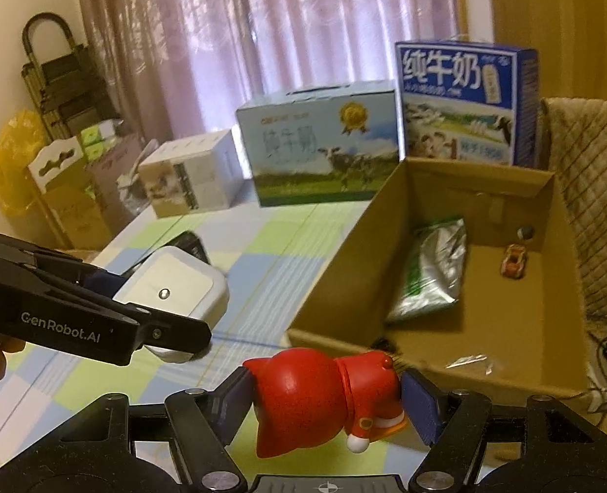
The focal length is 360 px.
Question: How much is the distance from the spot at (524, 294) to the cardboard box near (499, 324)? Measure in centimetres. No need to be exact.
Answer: approx 7 centimetres

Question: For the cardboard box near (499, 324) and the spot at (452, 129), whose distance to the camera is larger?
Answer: The farther one is the spot at (452, 129).

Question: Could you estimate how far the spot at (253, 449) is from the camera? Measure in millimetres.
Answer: Looks like 313 millimetres.

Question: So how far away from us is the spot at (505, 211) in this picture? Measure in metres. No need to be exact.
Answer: I'd say 0.45 metres.

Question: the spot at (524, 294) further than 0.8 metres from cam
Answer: No.

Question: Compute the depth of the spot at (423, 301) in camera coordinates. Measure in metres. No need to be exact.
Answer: Depth: 0.39 metres.

